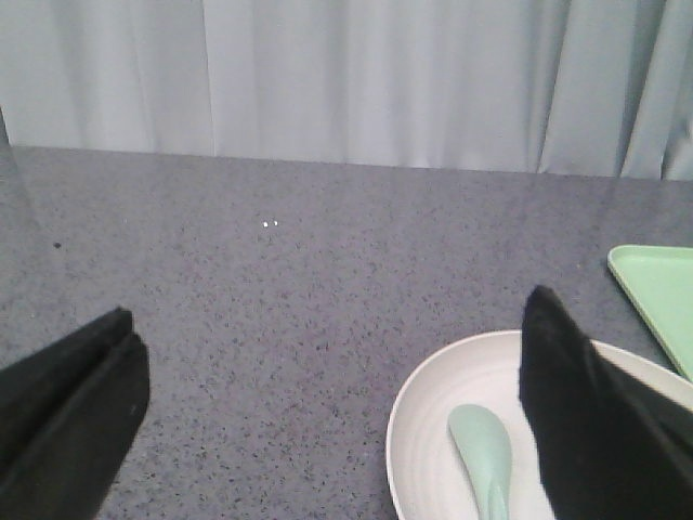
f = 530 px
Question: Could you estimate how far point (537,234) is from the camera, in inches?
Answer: 22.7 in

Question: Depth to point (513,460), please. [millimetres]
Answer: 330 mm

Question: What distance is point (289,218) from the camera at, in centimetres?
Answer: 58.8 cm

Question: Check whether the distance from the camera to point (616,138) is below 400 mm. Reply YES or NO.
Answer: NO

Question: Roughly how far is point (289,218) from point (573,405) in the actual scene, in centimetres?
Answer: 51.6 cm

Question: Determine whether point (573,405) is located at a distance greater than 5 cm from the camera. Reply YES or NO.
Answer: YES

